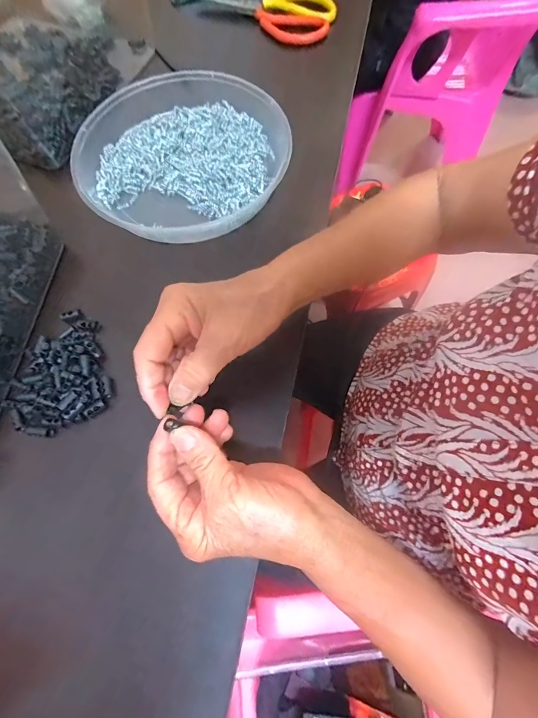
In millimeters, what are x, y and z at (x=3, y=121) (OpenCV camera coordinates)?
(-334, -298, 408)

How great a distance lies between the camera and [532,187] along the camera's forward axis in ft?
0.669

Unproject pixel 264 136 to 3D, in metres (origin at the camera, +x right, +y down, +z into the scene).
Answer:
(-0.006, -0.271, 0.396)

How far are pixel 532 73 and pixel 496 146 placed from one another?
28.5 centimetres

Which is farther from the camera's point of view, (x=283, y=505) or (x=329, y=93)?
(x=329, y=93)

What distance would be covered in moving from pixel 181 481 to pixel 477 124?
1.409 metres

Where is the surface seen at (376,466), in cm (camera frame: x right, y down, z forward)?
(11.0, 10.9, 33.2)

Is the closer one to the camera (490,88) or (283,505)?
(283,505)

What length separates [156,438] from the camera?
0.704ft

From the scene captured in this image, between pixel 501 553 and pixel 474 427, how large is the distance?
0.076 m

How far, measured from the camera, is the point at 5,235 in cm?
32.7

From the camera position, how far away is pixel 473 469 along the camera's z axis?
0.221m

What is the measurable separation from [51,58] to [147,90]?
207 mm

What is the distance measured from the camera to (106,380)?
0.293 m

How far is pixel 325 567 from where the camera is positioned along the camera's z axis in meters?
0.198

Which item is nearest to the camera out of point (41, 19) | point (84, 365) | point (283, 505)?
point (283, 505)

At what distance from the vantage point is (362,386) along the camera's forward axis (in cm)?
38.5

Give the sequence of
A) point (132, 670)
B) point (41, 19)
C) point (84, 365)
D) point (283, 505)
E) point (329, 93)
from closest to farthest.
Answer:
point (283, 505)
point (84, 365)
point (41, 19)
point (329, 93)
point (132, 670)

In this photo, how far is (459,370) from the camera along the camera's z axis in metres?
0.238

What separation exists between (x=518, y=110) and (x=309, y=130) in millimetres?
1514

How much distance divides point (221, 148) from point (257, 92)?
0.079 metres

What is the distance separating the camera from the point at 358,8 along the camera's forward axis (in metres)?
0.551
